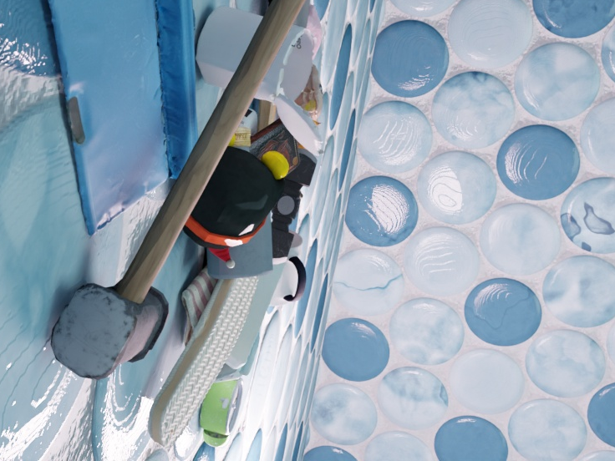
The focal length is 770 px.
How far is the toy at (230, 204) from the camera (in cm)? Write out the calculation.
Edges: (235, 147), (235, 277)
Real size ~ 12.8 cm
Size in pixels = 277 - 147 = 130 px
Depth = focal length * real size / size in pixels = 770 * 12.8 / 130 = 75.8 cm
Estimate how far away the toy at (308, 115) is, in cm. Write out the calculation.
Edges: (312, 65), (312, 178)
Real size ~ 16.6 cm
Size in pixels = 178 - 65 = 113 px
Depth = focal length * real size / size in pixels = 770 * 16.6 / 113 = 113.1 cm
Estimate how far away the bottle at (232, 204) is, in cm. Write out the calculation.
Edges: (240, 147), (222, 278)
Real size ~ 14.5 cm
Size in pixels = sqrt((240 - 222)**2 + (278 - 147)**2) = 132 px
Depth = focal length * real size / size in pixels = 770 * 14.5 / 132 = 84.6 cm
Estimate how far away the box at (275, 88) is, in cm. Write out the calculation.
Edges: (196, 53), (322, 139)
Real size ~ 14.2 cm
Size in pixels = sqrt((322 - 196)**2 + (139 - 53)**2) = 153 px
Depth = focal length * real size / size in pixels = 770 * 14.2 / 153 = 71.5 cm
